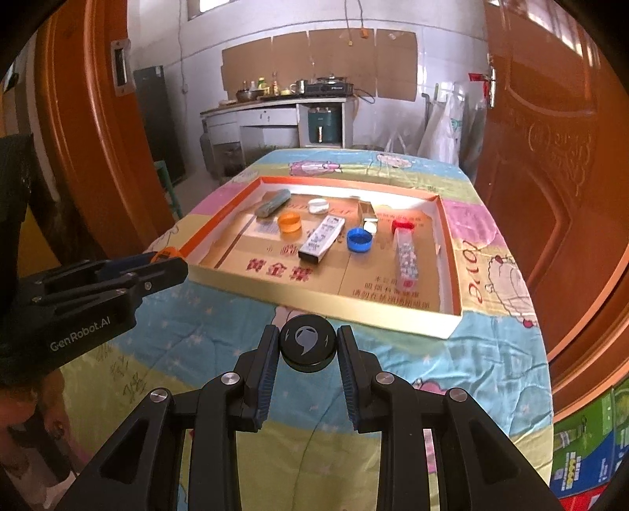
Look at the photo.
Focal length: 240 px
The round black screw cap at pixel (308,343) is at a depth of 4.6 inches.
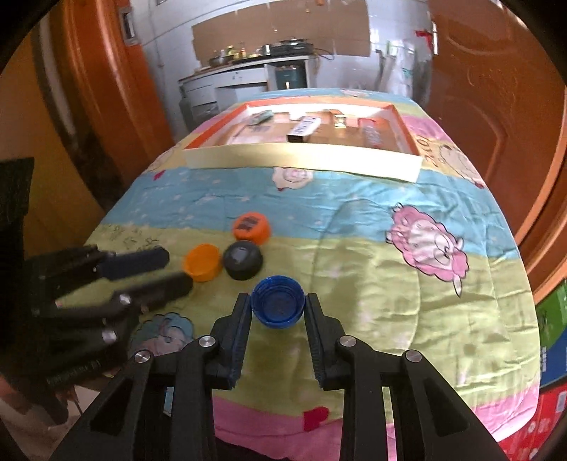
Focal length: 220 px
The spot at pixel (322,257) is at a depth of 6.2 inches.
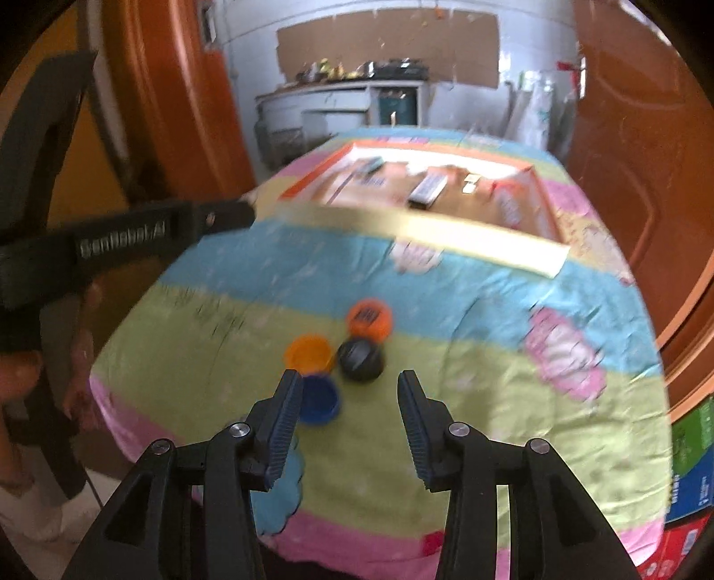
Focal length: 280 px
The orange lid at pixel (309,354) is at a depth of 6.8 inches.
